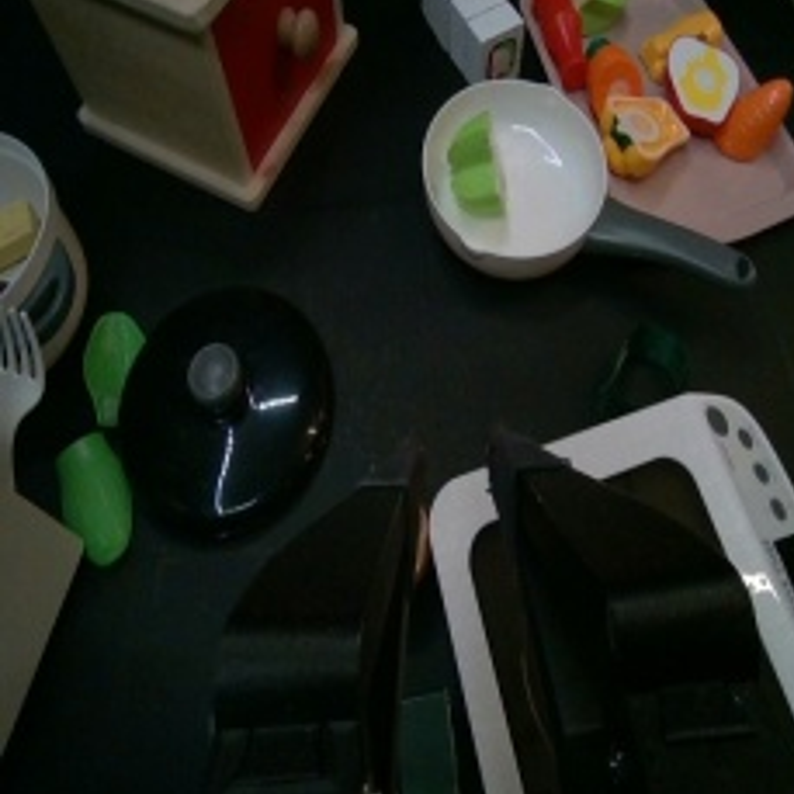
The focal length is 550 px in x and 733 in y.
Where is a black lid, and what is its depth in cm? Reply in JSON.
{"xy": [227, 410], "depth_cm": 28.2}
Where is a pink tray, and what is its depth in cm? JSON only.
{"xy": [702, 188], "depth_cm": 38.4}
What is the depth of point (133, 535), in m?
0.281
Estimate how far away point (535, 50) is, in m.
0.428
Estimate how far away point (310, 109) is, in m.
0.393
